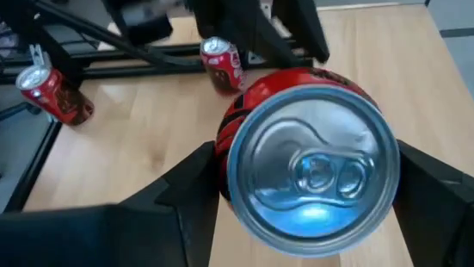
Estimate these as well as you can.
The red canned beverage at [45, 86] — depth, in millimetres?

487

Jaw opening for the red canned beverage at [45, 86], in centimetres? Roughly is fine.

6

